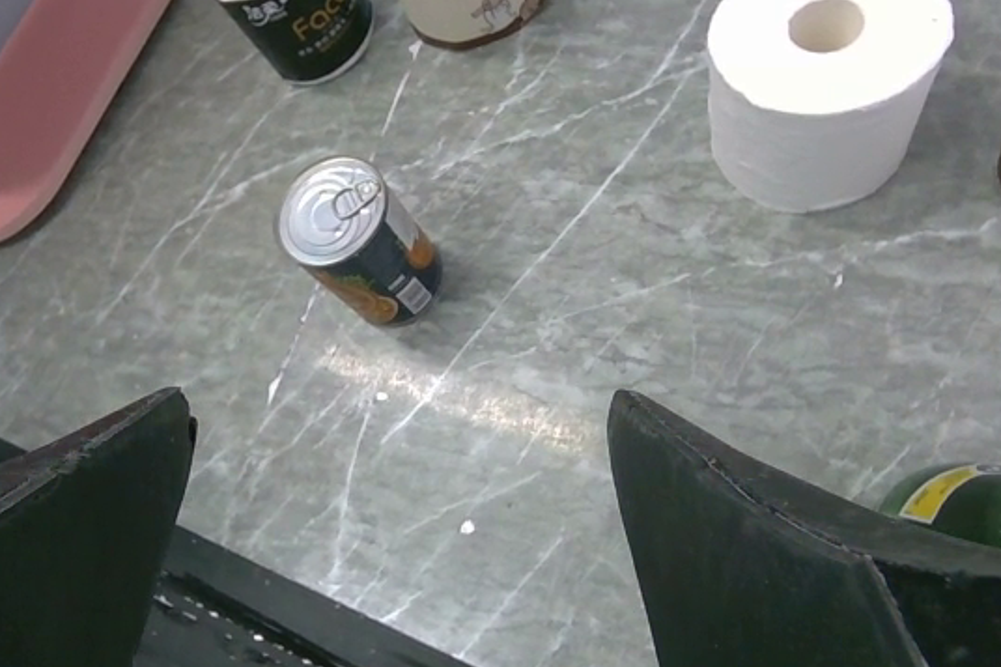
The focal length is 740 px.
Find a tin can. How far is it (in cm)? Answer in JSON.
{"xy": [344, 227], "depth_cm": 43.3}
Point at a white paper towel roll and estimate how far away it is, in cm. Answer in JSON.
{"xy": [830, 40], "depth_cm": 39.2}
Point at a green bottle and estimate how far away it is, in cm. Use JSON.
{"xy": [958, 499], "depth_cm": 26.4}
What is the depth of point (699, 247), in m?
0.463
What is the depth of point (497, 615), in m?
0.429
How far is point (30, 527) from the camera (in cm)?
9.0
